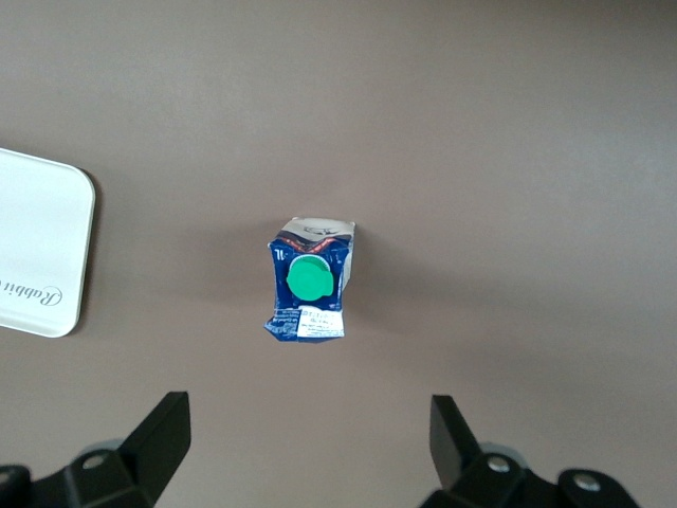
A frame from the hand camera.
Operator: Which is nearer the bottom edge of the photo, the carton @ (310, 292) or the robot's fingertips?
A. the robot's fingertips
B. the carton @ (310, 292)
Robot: A.
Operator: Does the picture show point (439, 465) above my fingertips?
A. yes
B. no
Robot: B.
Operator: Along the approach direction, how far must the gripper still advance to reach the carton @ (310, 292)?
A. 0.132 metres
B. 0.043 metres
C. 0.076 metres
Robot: A.
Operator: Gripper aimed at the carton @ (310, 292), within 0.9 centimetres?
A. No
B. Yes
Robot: A.
